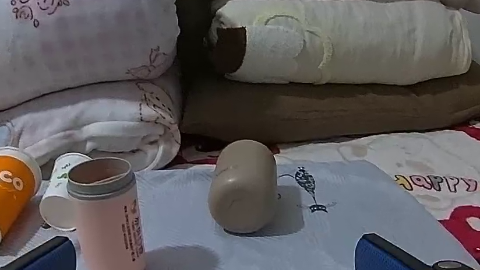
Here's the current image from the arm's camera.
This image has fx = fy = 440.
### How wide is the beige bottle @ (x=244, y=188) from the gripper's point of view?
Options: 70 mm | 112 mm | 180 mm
70 mm

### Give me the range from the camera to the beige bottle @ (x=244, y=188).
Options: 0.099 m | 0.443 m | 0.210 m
0.443 m

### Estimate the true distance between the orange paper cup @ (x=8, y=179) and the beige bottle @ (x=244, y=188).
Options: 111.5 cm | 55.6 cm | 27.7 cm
27.7 cm

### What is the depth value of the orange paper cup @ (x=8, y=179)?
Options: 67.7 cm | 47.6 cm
47.6 cm

